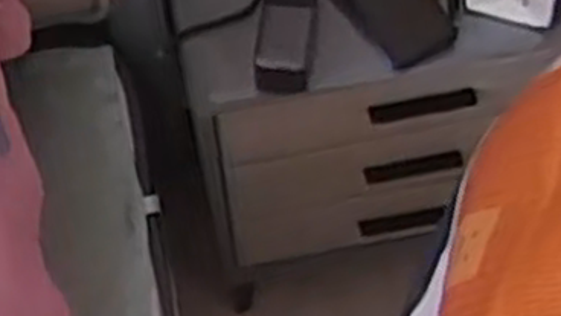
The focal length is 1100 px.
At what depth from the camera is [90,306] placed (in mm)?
1068

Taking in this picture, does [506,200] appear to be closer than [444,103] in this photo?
Yes

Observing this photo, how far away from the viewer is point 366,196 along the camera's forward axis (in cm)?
138.8

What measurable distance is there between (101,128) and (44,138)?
0.066 m

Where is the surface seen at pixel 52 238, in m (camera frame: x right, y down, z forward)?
(-0.229, 0.081, 1.090)

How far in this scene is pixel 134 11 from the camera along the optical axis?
1.262m

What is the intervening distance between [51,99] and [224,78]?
20.1 cm

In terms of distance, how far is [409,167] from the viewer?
1359 mm

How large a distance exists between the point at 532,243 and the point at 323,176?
1.053 m

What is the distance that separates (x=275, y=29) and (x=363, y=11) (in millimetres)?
116

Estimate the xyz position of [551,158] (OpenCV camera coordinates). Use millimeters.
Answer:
(74, 0, 305)

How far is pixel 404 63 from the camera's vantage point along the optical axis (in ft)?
3.746

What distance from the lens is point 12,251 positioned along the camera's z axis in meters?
0.915

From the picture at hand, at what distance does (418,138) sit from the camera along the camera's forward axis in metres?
1.311

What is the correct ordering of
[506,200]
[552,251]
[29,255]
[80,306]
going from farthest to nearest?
[80,306] > [29,255] > [506,200] > [552,251]

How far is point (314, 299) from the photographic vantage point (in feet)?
5.378

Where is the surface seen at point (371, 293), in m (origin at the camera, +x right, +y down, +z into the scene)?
(0.136, 0.204, 1.665)

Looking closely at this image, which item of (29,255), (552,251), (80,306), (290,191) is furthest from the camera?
(290,191)

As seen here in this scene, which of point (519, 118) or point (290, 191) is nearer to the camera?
point (519, 118)

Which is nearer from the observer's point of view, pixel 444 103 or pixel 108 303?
pixel 108 303

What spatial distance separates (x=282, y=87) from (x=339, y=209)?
320 millimetres

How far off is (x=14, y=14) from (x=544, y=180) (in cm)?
83.6

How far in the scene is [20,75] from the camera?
120.3 centimetres
